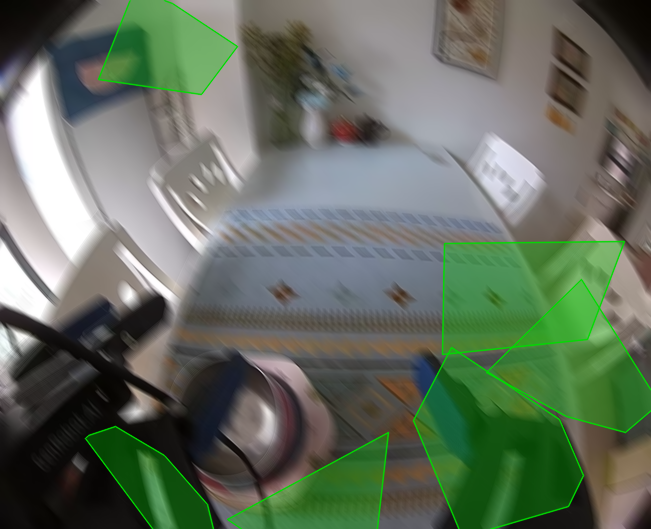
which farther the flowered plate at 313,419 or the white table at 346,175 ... The white table.
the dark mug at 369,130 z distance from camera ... 83 cm.
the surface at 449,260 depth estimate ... 47 cm.
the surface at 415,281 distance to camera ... 44 cm.
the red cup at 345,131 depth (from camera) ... 82 cm.
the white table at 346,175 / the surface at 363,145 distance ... 29 cm.
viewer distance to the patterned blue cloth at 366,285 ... 43 cm.
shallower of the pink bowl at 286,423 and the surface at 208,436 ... The surface at 208,436.
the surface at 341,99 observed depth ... 78 cm.
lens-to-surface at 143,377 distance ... 38 cm.
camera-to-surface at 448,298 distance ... 41 cm.
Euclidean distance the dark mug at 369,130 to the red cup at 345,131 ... 10 cm.
